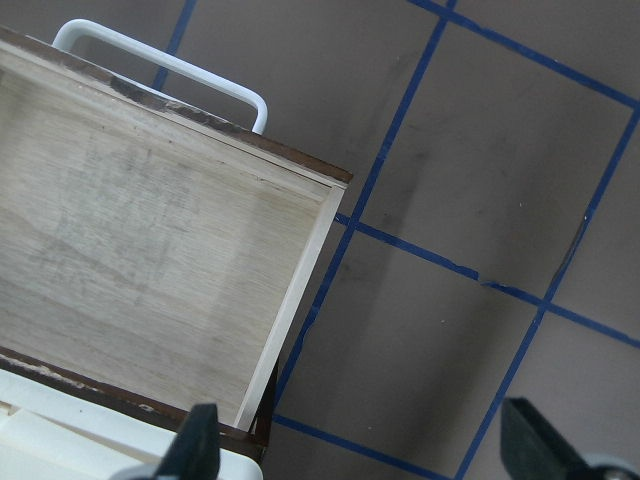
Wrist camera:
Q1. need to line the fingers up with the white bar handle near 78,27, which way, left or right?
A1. left

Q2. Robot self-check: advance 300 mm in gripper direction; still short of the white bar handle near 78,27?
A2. No

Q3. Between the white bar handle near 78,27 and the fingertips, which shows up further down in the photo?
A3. The fingertips

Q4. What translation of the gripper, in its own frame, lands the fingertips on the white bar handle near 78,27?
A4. 194 mm to the left, 199 mm up, 201 mm forward

